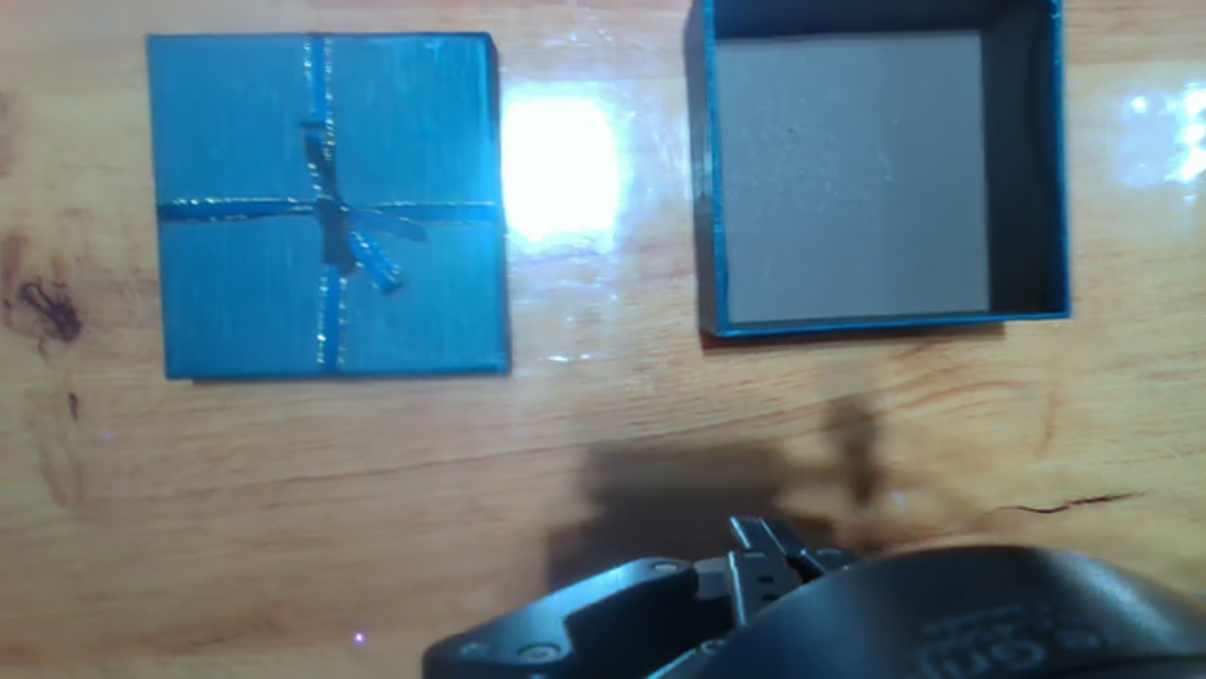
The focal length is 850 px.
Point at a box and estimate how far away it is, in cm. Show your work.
Location: (328, 166)
Edge pixels: (159, 209), (500, 200)
Size in pixels = √((500 − 159)² + (209 − 200)²) = 341 px
Physical size ≈ 15.0 cm
Distance from the camera = focal length × physical size ÷ size in pixels = 850 × 15.0 ÷ 341 = 37.4 cm
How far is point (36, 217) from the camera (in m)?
0.408
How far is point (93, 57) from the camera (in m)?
0.404
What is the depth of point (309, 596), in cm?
42.1
